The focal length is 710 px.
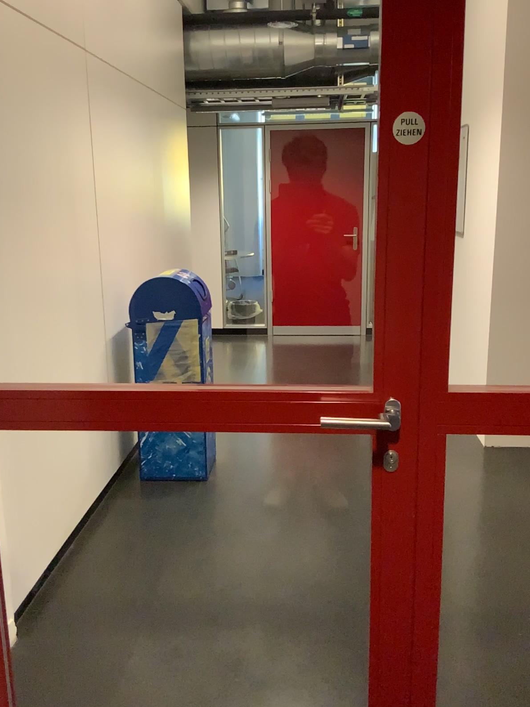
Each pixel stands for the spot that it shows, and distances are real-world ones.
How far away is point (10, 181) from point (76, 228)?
0.67 m

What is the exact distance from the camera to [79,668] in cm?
229

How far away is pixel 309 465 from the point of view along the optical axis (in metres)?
3.93

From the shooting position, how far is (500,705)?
6.94 ft

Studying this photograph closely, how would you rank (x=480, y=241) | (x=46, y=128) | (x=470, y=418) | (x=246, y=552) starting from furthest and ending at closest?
(x=480, y=241), (x=246, y=552), (x=46, y=128), (x=470, y=418)

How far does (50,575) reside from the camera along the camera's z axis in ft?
9.38

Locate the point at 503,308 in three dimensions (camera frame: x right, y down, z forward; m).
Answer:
(1.38, -0.26, 4.11)

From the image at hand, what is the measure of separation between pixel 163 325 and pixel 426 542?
7.74ft

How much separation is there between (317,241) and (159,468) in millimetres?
1474

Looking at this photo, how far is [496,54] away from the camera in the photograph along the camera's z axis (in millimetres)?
4036

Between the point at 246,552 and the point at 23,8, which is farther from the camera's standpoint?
the point at 246,552

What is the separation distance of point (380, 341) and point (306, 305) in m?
1.72

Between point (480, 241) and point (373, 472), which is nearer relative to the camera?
point (373, 472)

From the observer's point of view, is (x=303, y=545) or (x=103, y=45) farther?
(x=103, y=45)

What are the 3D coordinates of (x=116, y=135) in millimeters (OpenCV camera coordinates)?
(-796, -1172, 3791)

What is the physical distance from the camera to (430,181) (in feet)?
4.48

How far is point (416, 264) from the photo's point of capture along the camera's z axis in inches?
55.0

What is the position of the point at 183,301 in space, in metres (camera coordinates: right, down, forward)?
(-0.42, -0.26, 3.61)

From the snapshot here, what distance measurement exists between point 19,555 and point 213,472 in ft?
4.87

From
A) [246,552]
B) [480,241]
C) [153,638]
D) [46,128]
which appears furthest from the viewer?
[480,241]

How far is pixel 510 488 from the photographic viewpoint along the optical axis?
3556 millimetres

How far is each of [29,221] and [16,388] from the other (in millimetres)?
1247

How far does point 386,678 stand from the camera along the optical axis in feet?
5.34
